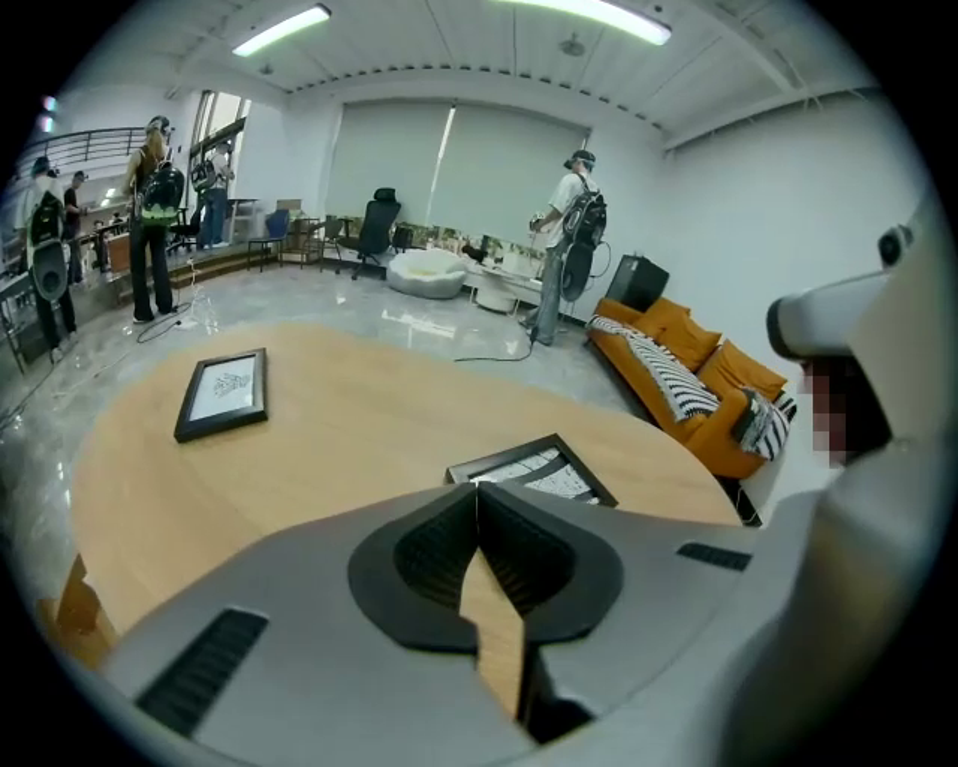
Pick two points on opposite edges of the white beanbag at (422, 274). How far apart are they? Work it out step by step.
Physical size: about 85.0 cm
Opposite edges: (386, 274), (466, 274)
Size in pixels = 466 - 386 = 80 px
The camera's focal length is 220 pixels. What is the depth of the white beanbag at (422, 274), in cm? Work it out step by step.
Distance = focal length * physical size / size in pixels = 220 * 85.0 / 80 = 233.8 cm
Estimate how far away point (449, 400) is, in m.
0.298
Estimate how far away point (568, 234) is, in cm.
142.2
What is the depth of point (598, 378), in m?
1.603
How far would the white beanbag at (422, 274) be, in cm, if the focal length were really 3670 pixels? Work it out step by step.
Distance = focal length * physical size / size in pixels = 3670 * 85.0 / 80 = 3899.4 cm
